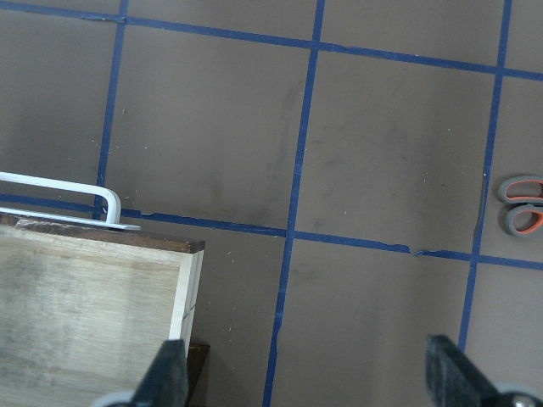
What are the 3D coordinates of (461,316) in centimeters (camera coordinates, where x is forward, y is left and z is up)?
(51.1, -24.6, -14.6)

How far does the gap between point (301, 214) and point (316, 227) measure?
0.026 meters

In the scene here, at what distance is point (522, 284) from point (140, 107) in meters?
0.540

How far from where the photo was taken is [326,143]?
1.638 ft

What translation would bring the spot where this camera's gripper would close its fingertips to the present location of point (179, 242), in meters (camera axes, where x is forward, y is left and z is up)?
(0.157, 0.087, 0.028)

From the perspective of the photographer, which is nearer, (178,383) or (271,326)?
(178,383)

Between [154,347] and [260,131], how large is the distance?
0.277 meters

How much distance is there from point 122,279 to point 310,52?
13.61 inches

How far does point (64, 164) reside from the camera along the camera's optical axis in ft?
1.628

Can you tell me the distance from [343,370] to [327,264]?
13.9cm

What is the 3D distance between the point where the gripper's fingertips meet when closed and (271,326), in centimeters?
36.2

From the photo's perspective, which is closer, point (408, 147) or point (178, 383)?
point (178, 383)

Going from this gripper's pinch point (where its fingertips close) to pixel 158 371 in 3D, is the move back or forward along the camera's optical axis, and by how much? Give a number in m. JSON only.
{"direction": "back", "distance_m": 0.039}

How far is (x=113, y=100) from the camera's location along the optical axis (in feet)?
1.620

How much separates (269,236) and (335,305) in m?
0.124

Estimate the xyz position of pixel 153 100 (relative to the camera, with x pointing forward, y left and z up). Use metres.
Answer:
(0.494, 0.150, 0.131)

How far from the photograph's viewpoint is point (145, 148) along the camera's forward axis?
1.630 ft

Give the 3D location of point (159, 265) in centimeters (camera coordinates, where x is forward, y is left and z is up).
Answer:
(38.1, 10.9, -5.9)

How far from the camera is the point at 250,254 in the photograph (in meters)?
0.504

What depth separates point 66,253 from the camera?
1.244 feet

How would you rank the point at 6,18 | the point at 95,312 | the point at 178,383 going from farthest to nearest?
the point at 6,18 → the point at 95,312 → the point at 178,383

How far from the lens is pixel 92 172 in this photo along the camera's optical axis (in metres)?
0.497

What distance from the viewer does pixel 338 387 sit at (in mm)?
512

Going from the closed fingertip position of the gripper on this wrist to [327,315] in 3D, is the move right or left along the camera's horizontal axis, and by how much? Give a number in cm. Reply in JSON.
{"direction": "right", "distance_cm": 5.9}

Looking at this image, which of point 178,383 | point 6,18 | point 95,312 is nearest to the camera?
point 178,383

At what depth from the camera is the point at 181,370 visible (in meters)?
0.139

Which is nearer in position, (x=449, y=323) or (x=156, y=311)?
(x=156, y=311)
